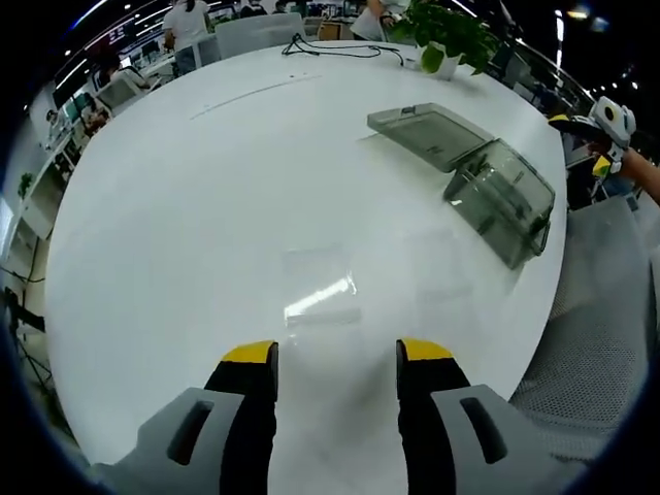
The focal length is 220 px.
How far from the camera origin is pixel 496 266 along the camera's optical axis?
16.8 cm

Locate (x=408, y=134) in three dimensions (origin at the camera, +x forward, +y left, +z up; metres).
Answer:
(0.214, -0.085, 0.128)

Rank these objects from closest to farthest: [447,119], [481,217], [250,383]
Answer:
[250,383], [481,217], [447,119]

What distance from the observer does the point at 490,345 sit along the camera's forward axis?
132mm

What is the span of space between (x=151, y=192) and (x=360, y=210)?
251 mm

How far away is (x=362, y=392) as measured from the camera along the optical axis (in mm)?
118

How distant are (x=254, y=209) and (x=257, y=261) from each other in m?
0.05

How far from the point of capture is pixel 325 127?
0.25 m

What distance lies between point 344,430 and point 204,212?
21.4 centimetres

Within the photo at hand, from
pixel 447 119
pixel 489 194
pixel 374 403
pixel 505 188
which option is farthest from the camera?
pixel 447 119

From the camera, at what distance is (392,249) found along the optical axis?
0.17 m

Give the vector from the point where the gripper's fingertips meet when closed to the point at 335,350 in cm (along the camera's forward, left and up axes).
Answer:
(1.6, 0.3, -1.0)

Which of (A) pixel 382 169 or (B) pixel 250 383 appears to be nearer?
(B) pixel 250 383

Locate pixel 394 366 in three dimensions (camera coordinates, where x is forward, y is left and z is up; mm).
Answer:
(128, -41, -81)

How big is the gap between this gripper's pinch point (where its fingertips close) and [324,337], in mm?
23

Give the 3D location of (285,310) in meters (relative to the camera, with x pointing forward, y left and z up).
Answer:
(0.143, 0.034, -0.044)

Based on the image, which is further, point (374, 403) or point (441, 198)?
point (441, 198)

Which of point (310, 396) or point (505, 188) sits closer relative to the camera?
point (310, 396)

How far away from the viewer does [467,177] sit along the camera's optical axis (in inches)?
6.32

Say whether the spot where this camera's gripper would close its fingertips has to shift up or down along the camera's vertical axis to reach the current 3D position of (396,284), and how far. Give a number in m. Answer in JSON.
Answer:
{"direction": "up", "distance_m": 0.031}

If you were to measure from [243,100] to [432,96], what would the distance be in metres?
0.39

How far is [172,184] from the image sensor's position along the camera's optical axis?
0.20 meters

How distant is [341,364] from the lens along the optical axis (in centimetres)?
12.8

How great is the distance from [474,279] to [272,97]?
0.39 m

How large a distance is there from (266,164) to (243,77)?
1.296 ft

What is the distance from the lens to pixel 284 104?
0.935 feet

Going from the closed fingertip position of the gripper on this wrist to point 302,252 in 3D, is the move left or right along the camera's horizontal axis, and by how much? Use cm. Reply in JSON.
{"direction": "left", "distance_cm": 2.8}
